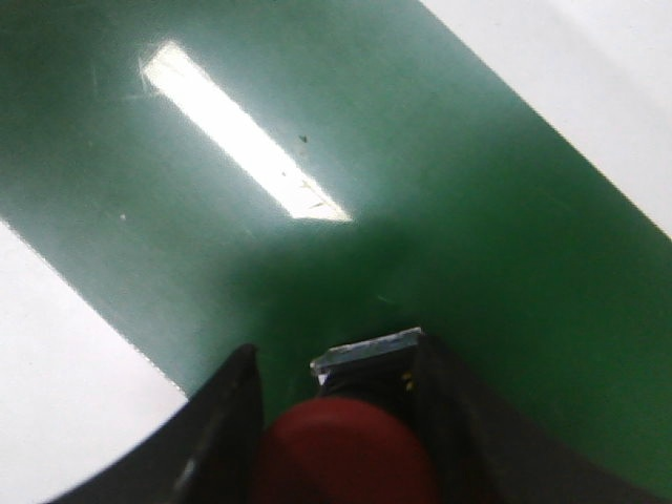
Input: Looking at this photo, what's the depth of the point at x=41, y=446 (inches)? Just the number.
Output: 9.6
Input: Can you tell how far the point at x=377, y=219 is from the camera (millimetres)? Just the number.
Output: 172
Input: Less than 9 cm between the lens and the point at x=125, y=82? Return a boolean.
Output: false
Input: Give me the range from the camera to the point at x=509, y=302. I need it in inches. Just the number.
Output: 6.8
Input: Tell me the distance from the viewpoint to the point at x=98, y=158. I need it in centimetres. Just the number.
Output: 17.2
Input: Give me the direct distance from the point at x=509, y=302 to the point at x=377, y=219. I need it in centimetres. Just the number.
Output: 5.2
